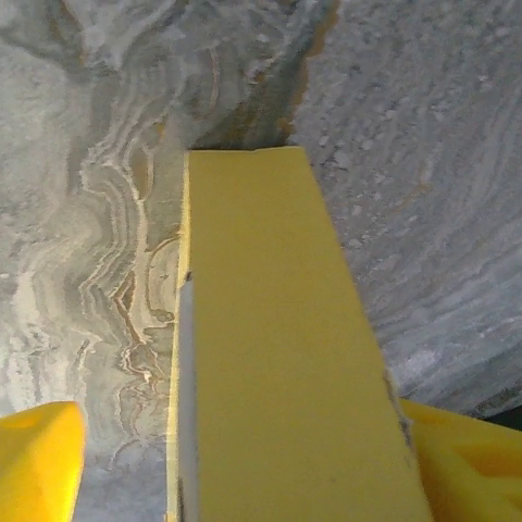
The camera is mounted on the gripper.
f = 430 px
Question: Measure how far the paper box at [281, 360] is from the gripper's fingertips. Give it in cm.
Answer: Approx. 3.4 cm

